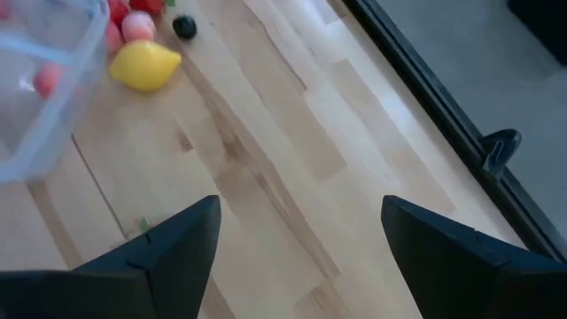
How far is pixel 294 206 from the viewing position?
0.941 feet

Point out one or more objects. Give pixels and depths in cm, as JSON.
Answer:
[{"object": "lemon", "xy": [144, 66], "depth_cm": 25.7}, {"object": "dark berry", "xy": [184, 26], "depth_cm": 29.7}]

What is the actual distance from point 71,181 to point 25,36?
0.490 ft

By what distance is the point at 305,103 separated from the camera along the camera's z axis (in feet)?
1.071

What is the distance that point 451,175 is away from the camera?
0.349 meters

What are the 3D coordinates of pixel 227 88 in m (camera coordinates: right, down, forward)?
(-0.059, -0.076, 0.307)

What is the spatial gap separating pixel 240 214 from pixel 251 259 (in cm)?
4.1

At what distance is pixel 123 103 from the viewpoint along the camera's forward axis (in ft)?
0.901

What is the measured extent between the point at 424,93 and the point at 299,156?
190mm

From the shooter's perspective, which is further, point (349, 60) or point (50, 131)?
point (349, 60)

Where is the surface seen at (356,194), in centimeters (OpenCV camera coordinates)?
(7.8, 3.7, 30.8)

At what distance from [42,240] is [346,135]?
0.296m

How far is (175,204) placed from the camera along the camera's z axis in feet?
0.850

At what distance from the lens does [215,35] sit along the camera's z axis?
0.324m

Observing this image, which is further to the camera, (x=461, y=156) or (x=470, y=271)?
(x=461, y=156)

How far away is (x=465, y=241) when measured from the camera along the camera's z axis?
0.070 metres

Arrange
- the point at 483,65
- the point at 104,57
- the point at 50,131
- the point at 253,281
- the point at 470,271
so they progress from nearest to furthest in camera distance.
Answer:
the point at 470,271 → the point at 50,131 → the point at 253,281 → the point at 104,57 → the point at 483,65

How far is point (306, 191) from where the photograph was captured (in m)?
0.295
